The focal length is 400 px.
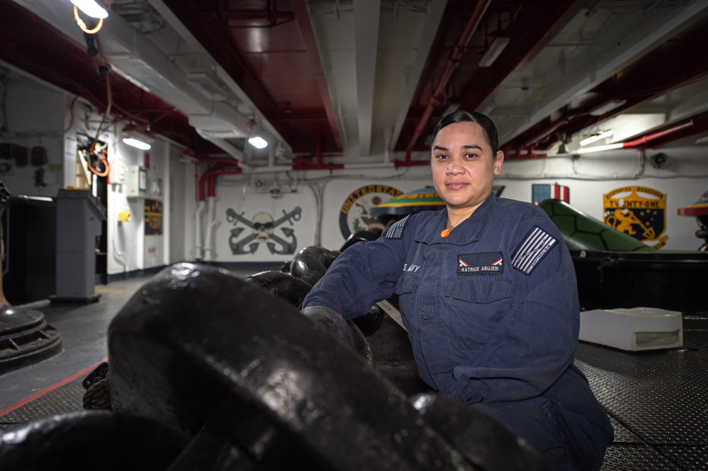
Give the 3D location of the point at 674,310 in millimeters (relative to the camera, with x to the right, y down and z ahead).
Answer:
(2476, 581, 3098)

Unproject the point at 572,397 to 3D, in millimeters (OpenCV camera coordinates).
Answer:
(530, 394, 972)

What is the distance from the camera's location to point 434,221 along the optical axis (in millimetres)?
1298

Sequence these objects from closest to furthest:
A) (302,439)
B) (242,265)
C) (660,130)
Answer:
1. (302,439)
2. (660,130)
3. (242,265)

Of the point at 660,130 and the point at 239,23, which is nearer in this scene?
the point at 239,23

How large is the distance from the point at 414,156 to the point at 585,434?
910 cm

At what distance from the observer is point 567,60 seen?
17.7ft

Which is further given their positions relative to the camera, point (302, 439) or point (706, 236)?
point (706, 236)

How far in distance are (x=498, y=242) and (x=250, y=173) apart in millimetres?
9430

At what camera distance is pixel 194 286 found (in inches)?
17.4

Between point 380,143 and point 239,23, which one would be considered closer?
point 239,23

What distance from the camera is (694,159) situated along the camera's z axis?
893cm

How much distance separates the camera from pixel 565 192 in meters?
9.31

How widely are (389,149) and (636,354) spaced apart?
292 inches

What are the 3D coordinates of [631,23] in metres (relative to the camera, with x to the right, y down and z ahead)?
(3.08, -2.35, 4.45)

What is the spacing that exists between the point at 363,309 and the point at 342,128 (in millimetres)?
7387

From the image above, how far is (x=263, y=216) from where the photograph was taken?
32.6 ft

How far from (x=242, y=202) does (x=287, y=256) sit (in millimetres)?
1768

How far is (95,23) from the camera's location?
11.0ft

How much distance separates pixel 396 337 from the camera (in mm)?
2104

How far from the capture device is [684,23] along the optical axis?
144 inches

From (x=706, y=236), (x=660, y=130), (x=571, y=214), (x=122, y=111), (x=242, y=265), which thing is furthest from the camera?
(x=242, y=265)

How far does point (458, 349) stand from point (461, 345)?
0.01 meters
